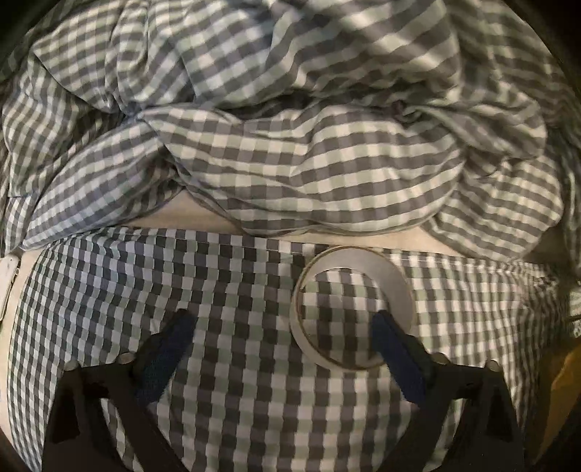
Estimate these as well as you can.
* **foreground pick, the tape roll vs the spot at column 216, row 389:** spot at column 216, row 389
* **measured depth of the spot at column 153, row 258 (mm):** 174
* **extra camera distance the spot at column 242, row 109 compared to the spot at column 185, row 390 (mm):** 35
